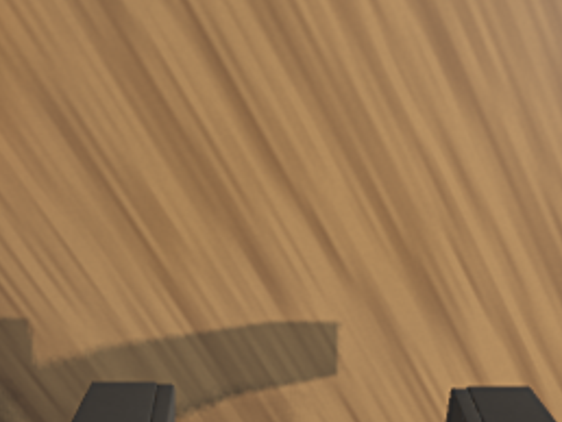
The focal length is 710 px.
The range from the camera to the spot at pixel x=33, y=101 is 10.6 centimetres.
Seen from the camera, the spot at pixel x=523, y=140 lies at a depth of 11.3 centimetres.
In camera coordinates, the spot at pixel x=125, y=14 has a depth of 10.3 centimetres.
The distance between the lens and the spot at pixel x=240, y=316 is 12.1 centimetres.
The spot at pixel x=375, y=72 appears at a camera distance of 10.8 centimetres.
